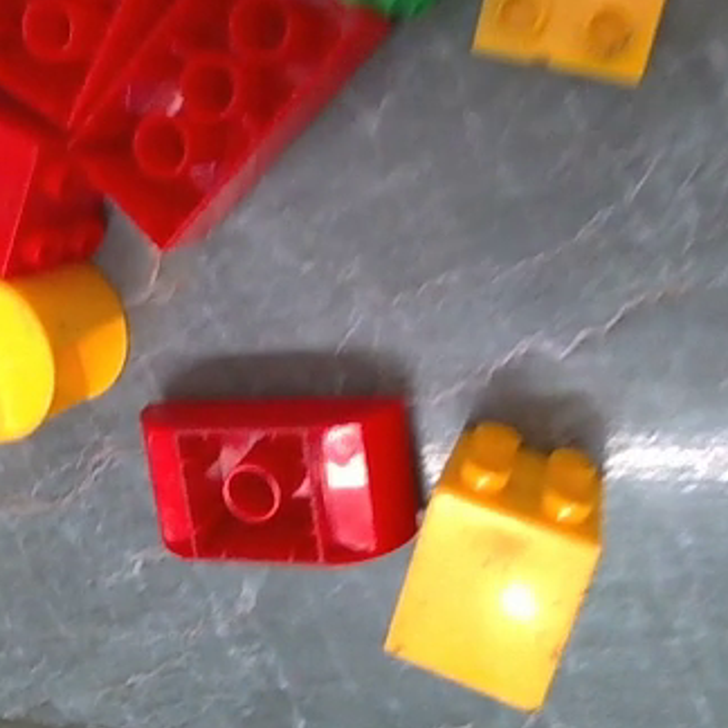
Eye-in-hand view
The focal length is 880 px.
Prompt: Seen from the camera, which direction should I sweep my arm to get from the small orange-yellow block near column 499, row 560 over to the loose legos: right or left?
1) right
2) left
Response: 2

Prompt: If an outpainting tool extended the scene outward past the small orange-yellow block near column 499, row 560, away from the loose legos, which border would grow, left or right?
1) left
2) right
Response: 2

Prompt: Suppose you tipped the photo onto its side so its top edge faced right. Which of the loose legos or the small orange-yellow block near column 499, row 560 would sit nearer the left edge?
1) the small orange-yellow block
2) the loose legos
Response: 1

